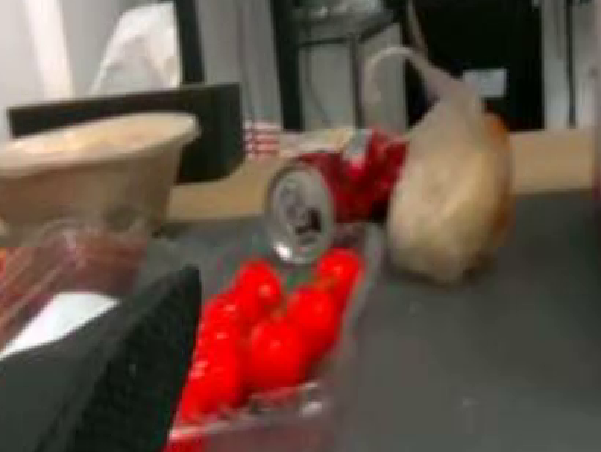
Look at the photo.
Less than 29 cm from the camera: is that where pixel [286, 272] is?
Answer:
No
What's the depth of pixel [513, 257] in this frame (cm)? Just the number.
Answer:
44.6
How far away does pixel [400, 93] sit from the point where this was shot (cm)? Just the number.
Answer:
272.7
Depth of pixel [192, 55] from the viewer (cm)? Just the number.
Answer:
103.2
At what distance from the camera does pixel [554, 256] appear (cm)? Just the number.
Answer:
43.9
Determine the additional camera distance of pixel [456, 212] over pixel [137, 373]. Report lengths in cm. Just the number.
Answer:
31.6
